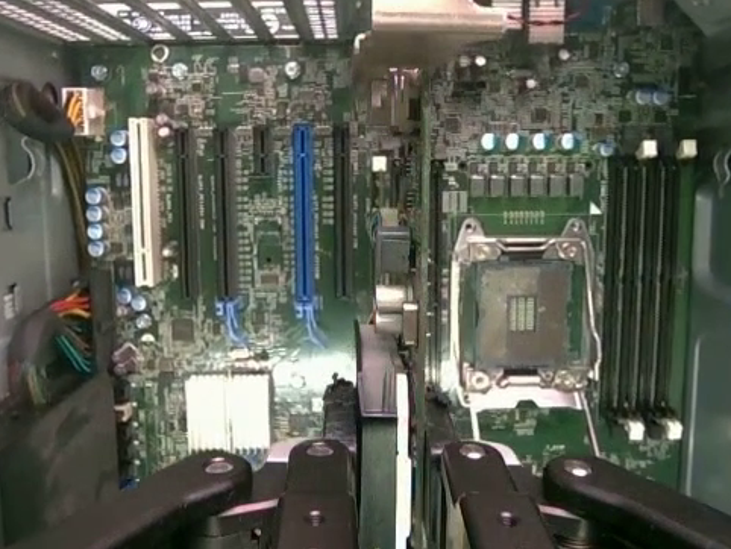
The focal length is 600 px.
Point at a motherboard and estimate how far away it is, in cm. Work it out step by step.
Pixel: (282, 200)
Opposite edges: (91, 240), (689, 240)
Span in pixels = 689 - 91 = 598 px
Physical span: about 31.8 cm
Distance = focal length * physical span / span in pixels = 600 * 31.8 / 598 = 31.9 cm
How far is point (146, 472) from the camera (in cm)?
33.1
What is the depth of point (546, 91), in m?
0.311
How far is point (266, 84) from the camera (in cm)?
31.1
